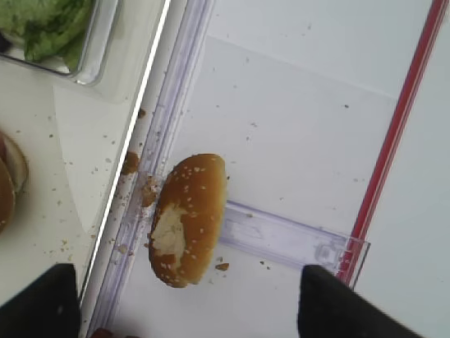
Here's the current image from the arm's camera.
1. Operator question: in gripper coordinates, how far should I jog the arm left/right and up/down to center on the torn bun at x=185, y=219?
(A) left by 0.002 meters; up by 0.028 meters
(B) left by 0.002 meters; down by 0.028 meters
(B) left by 0.002 meters; down by 0.028 meters
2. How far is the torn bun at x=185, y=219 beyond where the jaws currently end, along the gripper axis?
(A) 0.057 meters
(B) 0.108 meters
(B) 0.108 meters
